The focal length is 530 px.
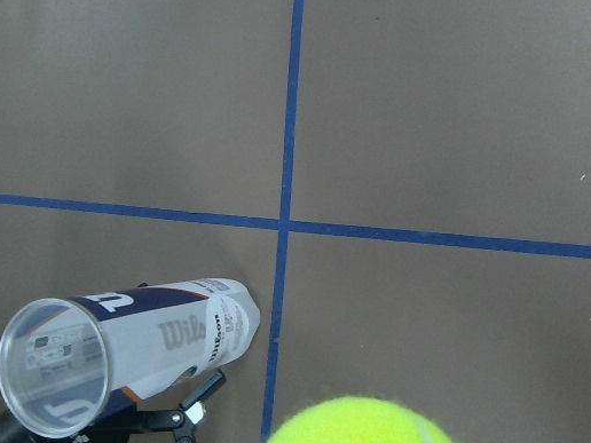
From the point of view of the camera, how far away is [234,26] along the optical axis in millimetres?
503

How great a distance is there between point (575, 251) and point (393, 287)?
14.4 centimetres

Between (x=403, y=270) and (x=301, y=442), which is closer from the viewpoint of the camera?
(x=301, y=442)

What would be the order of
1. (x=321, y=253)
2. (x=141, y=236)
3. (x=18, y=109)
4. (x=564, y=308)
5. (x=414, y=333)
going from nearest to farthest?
(x=564, y=308), (x=414, y=333), (x=321, y=253), (x=141, y=236), (x=18, y=109)

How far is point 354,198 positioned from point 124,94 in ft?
0.875

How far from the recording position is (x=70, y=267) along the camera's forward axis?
1.854 feet

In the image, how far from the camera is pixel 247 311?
0.460 m

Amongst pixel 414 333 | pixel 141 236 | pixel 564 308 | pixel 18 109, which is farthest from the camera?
pixel 18 109

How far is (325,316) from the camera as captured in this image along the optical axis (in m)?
0.466

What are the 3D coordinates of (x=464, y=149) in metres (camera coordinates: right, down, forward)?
(0.138, -0.059, 0.427)

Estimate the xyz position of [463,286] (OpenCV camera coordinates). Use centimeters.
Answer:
(13.6, 5.3, 42.6)

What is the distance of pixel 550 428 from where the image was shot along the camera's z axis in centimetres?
40.1

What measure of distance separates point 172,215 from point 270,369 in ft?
0.576

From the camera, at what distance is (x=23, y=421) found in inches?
12.31

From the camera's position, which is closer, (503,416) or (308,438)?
(308,438)

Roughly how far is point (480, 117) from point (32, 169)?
0.468 meters

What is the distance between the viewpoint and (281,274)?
48.1 centimetres

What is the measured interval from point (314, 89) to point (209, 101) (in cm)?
10.7

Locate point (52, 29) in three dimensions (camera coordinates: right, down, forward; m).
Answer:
(-0.265, -0.210, 0.581)

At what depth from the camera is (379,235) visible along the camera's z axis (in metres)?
0.450

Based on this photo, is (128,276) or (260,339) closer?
(260,339)

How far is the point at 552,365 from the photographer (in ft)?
1.318

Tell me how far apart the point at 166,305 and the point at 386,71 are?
0.264m
